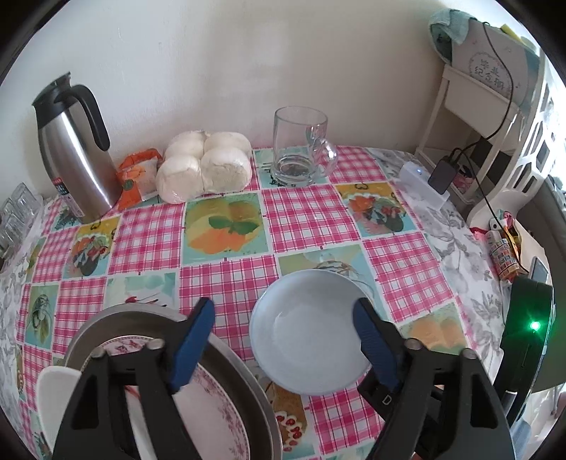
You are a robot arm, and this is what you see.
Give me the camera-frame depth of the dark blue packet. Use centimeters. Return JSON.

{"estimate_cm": null}

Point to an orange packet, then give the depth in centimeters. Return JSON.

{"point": [138, 177], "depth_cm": 29.4}

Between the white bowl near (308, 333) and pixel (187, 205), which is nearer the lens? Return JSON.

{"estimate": "white bowl near (308, 333)"}

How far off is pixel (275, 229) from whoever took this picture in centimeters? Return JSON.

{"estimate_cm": 29.3}

